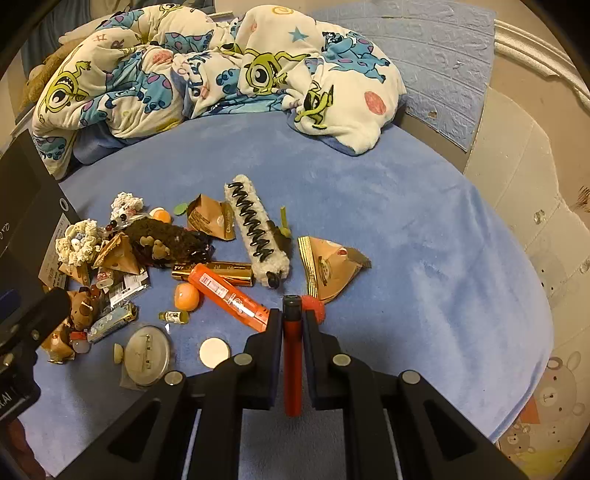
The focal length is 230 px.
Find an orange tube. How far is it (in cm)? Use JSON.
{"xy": [229, 297], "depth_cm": 17.2}
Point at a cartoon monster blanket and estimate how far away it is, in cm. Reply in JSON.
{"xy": [207, 74], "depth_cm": 47.3}
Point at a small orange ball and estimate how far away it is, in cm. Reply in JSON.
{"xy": [186, 297], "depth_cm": 17.2}
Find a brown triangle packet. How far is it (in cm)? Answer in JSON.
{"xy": [332, 269], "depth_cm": 15.9}
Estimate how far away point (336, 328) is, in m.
0.17
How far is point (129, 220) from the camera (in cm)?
23.6
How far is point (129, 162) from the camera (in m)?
0.41
